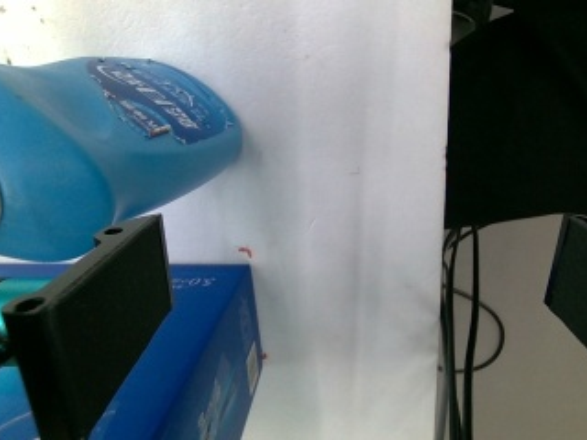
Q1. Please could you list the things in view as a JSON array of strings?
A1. ["blue plastic container with a label", "blue box", "white surface", "black gripper jaws", "black cables", "black cloth-like item"]

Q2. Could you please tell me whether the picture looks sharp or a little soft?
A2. The picture looks a little soft, with fine details such as the small printed text hard to read.

Q3. Relative to the camera, is the point at pixel <118, 138> farther off than the surface at <542, 415>? Return a boolean.
A3. false

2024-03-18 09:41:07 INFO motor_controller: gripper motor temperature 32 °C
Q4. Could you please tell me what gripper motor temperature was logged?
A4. The logged gripper motor temperature was 32 °C.

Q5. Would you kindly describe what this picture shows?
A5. It shows a blue plastic container with a dark blue label and a blue box against a white surface, with black gripper jaws at the left and right and black cables beside the surface.

